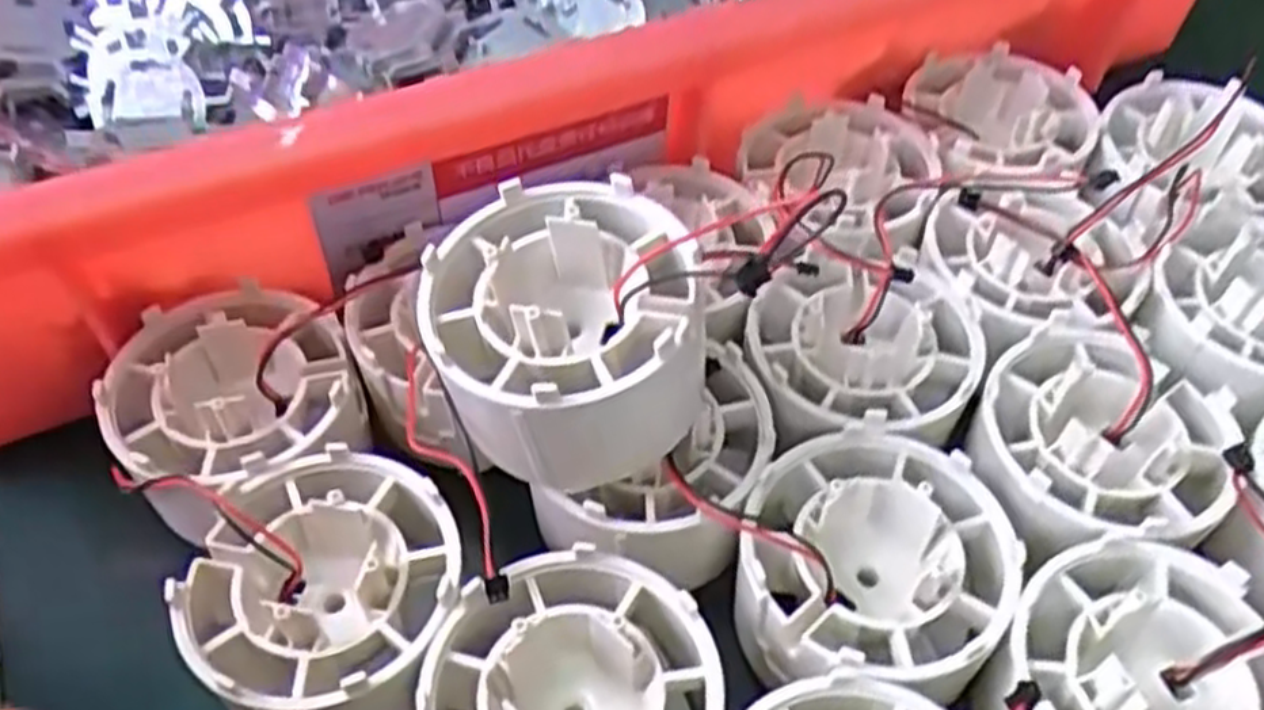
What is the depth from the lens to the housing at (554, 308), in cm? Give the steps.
Edges: (564, 181), (564, 493)
True size across the line of sight ≈ 6.0 cm
Apparent size = 493 − 181 = 312 px
Focal length ≈ 1020 px
Depth = focal length × true size / apparent size = 1020 × 6.0 / 312 = 19.6 cm
